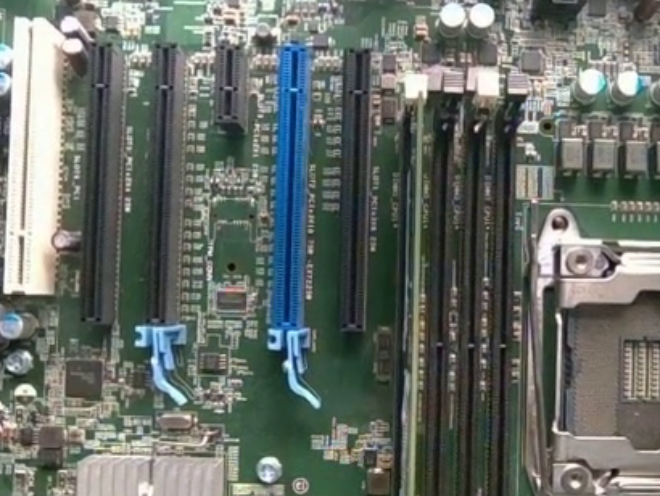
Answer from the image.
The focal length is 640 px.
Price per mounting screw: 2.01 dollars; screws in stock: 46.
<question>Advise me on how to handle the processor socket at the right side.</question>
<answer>Avoid touching its delicate contacts.</answer>
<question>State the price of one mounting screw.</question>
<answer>2.01 dollars</answer>
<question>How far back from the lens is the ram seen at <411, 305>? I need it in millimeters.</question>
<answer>190 mm</answer>
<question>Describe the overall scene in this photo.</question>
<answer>The photo looks down on a green circuit board with a row of long upright slots, one white, one blue and the others black. Further right are tall narrow memory slots and part of a metal-framed processor socket. Small electronic components are scattered all over the board, and part of a grey finned heatsink shows at the bottom.</answer>
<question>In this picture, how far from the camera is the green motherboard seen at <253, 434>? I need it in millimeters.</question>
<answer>207 mm</answer>
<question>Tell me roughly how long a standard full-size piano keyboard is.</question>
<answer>A standard 88-key piano keyboard is roughly 1.2 meters long.</answer>
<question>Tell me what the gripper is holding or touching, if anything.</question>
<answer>No gripper is visible, and nothing is seen being held.</answer>
